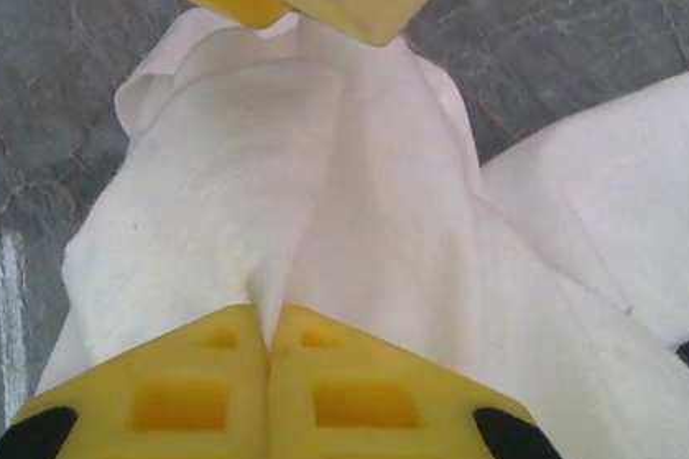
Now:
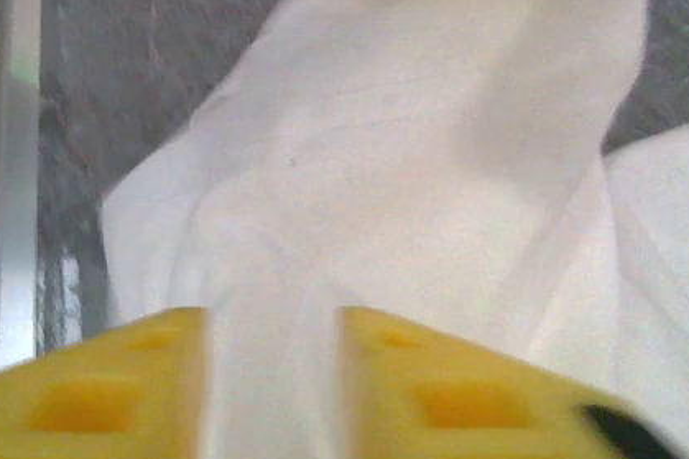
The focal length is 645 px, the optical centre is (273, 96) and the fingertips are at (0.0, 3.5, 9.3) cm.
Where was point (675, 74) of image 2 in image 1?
[612, 45]
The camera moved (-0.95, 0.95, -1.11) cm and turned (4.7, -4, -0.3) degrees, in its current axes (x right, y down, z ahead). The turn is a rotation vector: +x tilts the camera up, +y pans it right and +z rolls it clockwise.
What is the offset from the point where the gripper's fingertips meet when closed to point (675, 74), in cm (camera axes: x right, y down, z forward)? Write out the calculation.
Match in image 1: (612, 45)
Lens distortion: small
Without the rotation = (612, 45) rotated by (-4.7, 4, 0.3) degrees = (671, 99)
Disparity in y = 99 - 74 = 25 px
Pixels from centre = 99 - 96 = 3 px
Depth = (focal length * move down - pixels from centre * move ahead) / disparity = (645 * 0.95 - 3 * (-1.11)) / 25 = (612.75 - (-3.33)) / 25 = 616.08 / 25 = 24.6 cm
Right of the camera ≈ 15.5 cm
Down from the camera ≈ -0.8 cm
Offset = (right, down, depth) - fingertips = (15.5, -0.8, 24.6) - (0.0, 3.5, 9.3) = (15.5, -4.3, 15.3) cm
Between the fingers? no
